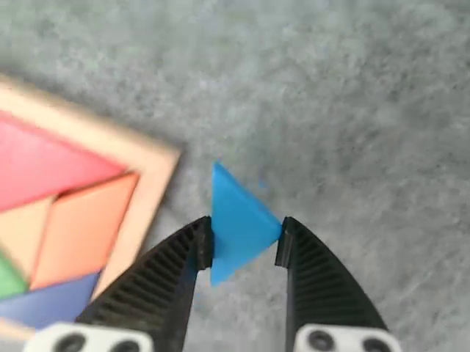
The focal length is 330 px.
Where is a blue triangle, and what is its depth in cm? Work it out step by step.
Pixel: (245, 227)
Edges: (211, 223), (280, 224)
Apparent size = √((280 - 211)² + (224 - 223)²) = 69 px
Real size ≈ 2.5 cm
Depth = focal length × real size / apparent size = 330 × 2.5 / 69 = 12.0 cm
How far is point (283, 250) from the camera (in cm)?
11.3
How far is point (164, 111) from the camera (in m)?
0.117
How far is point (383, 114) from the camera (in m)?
0.117
